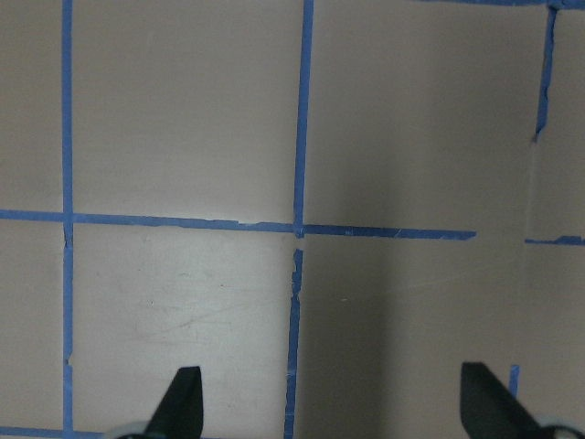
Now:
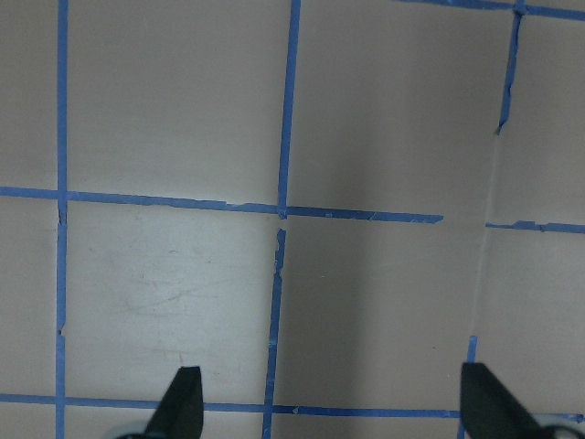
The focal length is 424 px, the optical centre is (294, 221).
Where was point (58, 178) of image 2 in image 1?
[63, 200]
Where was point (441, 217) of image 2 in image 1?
[474, 233]
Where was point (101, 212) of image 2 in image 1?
[107, 234]
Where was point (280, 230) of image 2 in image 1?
[296, 251]
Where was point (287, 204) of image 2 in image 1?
[304, 222]
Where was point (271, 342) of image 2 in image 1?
[290, 372]
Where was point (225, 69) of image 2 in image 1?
[235, 81]
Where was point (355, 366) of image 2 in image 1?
[382, 398]
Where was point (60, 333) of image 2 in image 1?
[67, 362]
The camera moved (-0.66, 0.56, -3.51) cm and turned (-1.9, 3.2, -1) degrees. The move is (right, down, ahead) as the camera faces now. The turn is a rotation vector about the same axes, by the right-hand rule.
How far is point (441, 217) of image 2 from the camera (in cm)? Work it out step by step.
In image 1: (474, 233)
Lens distortion: small
Without the rotation = (474, 233) rotated by (1.9, -3.2, 1) degrees = (446, 222)
Disparity in x = 446 − 441 = 5 px, too small to triangulate
Depth by eye ≈ 49.0 cm
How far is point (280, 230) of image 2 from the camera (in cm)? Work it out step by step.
In image 1: (296, 251)
Lens distortion: small
Without the rotation = (296, 251) rotated by (1.9, -3.2, 1) degrees = (272, 237)
Disparity in x = 272 − 280 = -8 px, too small to triangulate
Depth by eye ≈ 48.2 cm
